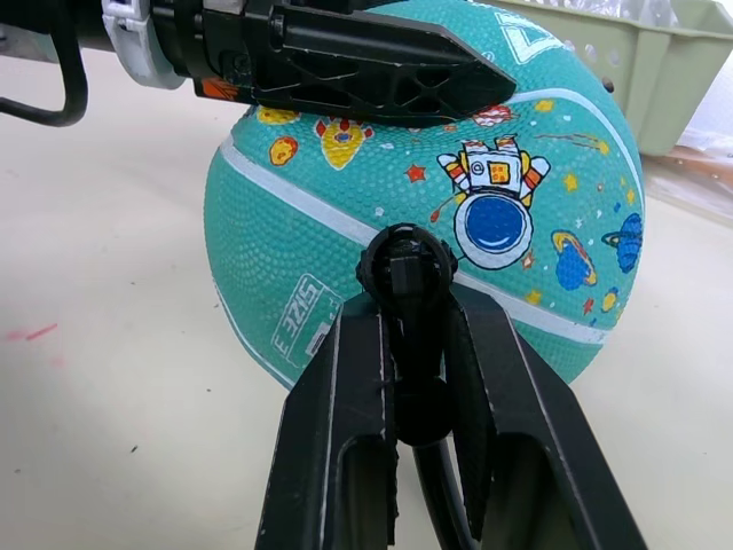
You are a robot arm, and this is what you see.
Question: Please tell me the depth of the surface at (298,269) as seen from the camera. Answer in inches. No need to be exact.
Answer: 5 inches

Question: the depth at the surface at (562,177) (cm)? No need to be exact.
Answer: 12 centimetres

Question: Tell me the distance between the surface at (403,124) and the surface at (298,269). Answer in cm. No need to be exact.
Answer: 5 centimetres

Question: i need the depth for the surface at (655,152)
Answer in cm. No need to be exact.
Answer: 40 centimetres

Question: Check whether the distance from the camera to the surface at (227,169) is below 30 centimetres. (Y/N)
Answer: Y

